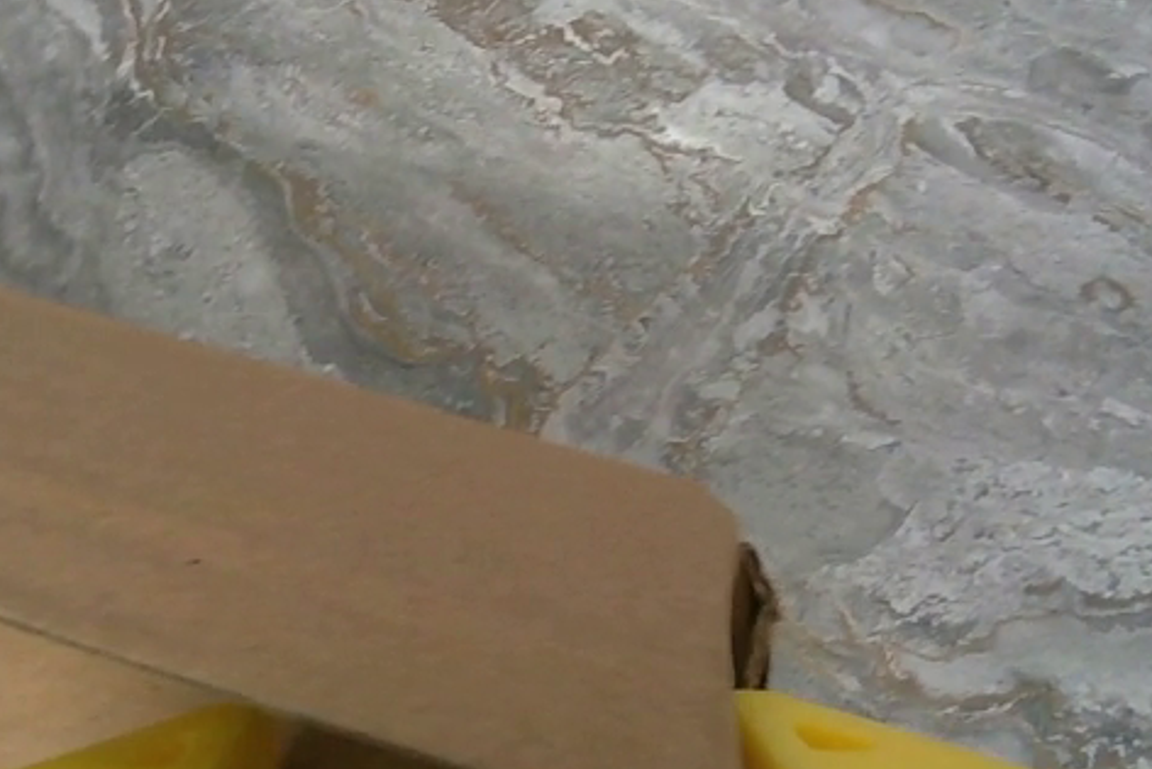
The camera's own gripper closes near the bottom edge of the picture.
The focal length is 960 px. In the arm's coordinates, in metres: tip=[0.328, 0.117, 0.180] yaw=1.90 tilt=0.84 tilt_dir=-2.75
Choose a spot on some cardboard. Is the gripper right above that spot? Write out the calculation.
Cardboard: pixel (6, 528)
Where the gripper would land: (490, 742)
Error right in the image ≈ -0.041 m
Error up in the image ≈ 0.017 m
Image right, in the arm's axes = (cos(yaw), sin(yaw)) = (cos(1.90), sin(1.90)) = (-0.323, 0.946)
Image up, in the arm's axes = (-sin(yaw), cos(yaw)) = (-0.946, -0.323)
Move = error right · image right + error up · image up = -0.041 · (-0.323, 0.946) + 0.017 · (-0.946, -0.323) = (-0.003, -0.044) m
Goal = tip + move = (0.328, 0.117) + (-0.003, -0.044) = (0.325, 0.073) m
Length of the move = √((-0.003)² + (-0.044)²) = 0.044 m
Lined up (within 0.02 m)? 0.044 ≥ 0.02, so no
